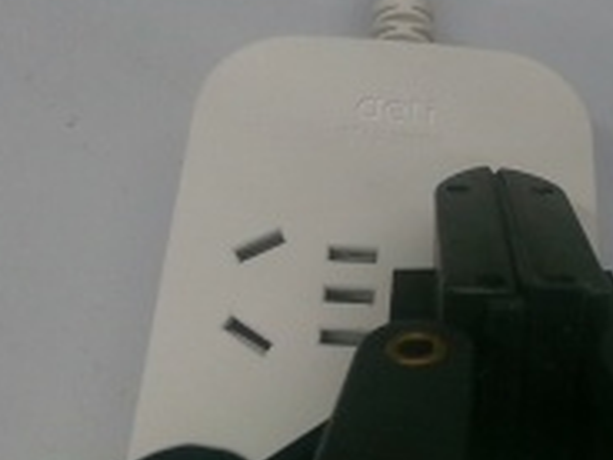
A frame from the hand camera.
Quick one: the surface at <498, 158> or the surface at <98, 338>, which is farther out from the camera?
The surface at <98, 338>.
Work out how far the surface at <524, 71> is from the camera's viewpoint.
12.0 cm.
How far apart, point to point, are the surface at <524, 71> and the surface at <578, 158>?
1.8 cm.
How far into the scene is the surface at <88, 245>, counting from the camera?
14.7 cm.
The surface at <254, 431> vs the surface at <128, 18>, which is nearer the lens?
The surface at <254, 431>.
